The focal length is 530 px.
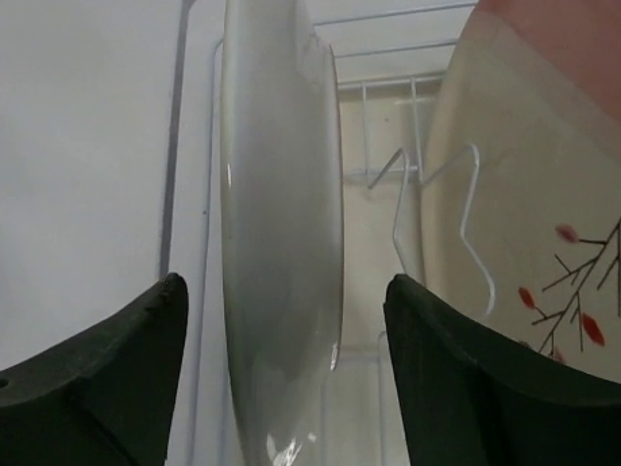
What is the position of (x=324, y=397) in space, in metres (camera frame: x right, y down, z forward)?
(0.008, 0.095, 0.314)

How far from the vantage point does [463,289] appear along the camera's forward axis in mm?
267

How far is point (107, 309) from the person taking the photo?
0.366 meters

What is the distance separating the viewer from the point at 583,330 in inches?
7.25

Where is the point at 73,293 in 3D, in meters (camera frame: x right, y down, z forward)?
(-0.169, 0.043, 0.373)

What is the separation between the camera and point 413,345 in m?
0.116

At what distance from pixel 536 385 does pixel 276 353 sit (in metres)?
0.071

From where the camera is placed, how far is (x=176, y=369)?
0.132 meters

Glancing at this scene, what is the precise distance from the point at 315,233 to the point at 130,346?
0.066 m

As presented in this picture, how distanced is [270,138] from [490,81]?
0.528ft

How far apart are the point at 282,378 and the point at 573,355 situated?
112mm

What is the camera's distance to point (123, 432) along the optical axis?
0.091 meters

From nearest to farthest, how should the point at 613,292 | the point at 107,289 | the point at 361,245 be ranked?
the point at 613,292 → the point at 361,245 → the point at 107,289

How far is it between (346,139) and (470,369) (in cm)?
28.7

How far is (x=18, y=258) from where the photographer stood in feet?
1.274

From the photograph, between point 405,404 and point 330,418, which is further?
point 330,418

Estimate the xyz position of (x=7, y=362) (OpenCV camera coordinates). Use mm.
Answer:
(-211, 90, 364)

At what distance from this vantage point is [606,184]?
0.174 metres

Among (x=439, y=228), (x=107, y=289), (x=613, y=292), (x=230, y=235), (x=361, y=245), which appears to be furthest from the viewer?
(x=107, y=289)

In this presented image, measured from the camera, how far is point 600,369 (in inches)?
6.94

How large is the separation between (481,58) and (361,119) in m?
0.117

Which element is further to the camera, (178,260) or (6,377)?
(178,260)

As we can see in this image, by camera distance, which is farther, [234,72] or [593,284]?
[593,284]
